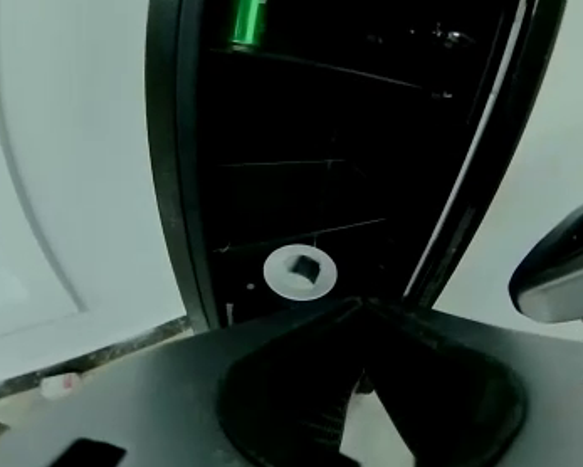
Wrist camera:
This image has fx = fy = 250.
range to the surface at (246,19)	8.7 in
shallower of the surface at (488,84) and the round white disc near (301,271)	The surface at (488,84)
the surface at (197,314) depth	11.6 in
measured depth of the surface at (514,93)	7.7 in
